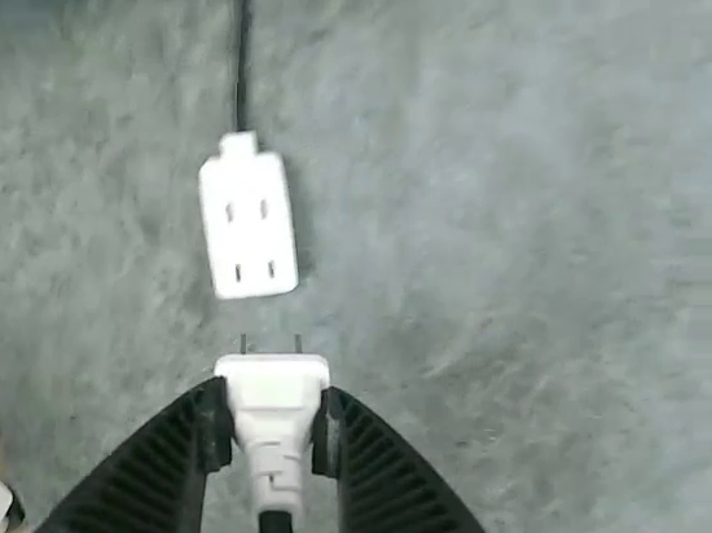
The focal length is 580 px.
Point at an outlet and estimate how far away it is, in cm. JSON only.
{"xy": [249, 232], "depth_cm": 20.5}
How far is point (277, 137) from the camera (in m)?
0.214
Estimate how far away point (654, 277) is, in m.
0.252
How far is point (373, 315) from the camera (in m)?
0.244
